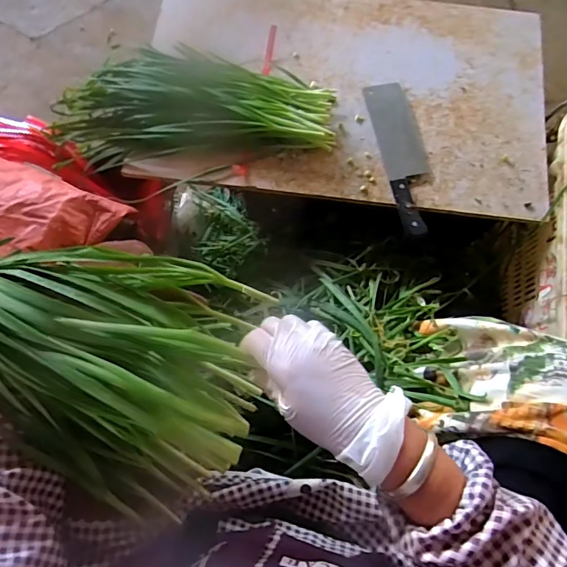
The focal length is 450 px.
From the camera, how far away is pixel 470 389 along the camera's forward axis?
53.1cm

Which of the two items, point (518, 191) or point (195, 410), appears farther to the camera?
point (518, 191)

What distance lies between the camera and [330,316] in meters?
0.665

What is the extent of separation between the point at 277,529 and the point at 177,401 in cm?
18.2

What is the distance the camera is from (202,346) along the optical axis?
0.359 m

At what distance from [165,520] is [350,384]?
23.8cm

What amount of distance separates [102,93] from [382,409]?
0.682m

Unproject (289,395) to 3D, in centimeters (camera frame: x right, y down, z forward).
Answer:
(0.5, 8.5, 33.6)

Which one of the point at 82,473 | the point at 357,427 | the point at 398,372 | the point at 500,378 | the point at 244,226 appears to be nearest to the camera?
the point at 357,427

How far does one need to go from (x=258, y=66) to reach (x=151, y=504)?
25.65 inches

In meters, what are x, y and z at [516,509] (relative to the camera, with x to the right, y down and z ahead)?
(0.163, 0.158, 0.312)

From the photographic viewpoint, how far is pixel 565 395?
1.464 feet

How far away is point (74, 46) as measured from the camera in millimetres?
1180

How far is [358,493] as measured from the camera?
45.2 cm

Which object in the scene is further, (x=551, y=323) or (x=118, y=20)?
(x=118, y=20)

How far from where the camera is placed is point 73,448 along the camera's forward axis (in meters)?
0.389

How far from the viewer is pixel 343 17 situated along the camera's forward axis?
805 millimetres

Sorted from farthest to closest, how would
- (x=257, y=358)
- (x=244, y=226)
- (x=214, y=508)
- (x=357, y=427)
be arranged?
(x=244, y=226) > (x=214, y=508) > (x=257, y=358) > (x=357, y=427)

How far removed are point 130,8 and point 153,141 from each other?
0.765 meters

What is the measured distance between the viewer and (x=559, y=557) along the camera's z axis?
31.4 centimetres

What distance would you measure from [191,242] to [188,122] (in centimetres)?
28.3

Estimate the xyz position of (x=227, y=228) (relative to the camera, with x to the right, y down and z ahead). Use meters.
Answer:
(-0.119, -0.116, 0.942)

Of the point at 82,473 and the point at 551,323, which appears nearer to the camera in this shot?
the point at 82,473
